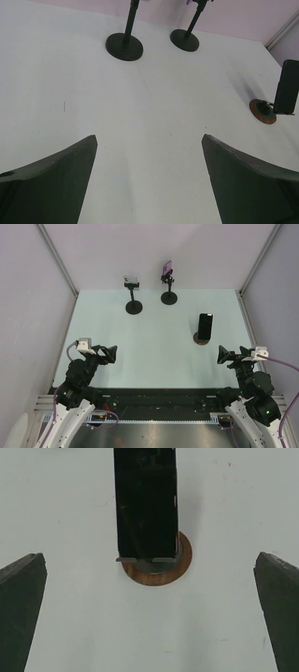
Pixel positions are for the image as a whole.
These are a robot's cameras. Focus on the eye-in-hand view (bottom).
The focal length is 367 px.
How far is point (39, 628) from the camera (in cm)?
43.9
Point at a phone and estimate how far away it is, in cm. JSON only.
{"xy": [145, 493], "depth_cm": 41.0}
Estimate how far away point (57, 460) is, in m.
0.64
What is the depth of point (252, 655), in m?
0.38
